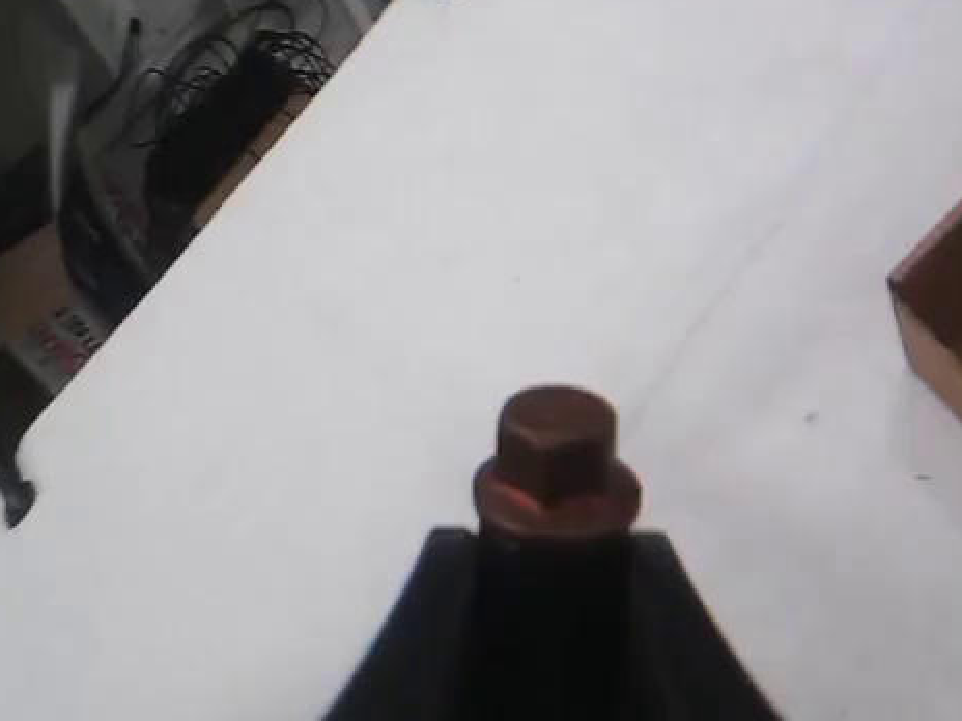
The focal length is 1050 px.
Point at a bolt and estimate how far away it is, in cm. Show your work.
Position in the image: (556, 479)
Edges: (557, 388), (557, 535)
Apparent size = 535 − 388 = 147 px
Real size ≈ 1.5 cm
Distance = focal length × real size / apparent size = 1050 × 1.5 / 147 = 10.7 cm
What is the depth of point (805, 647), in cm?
33.2
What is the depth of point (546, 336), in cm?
45.4
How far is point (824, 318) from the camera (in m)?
0.399
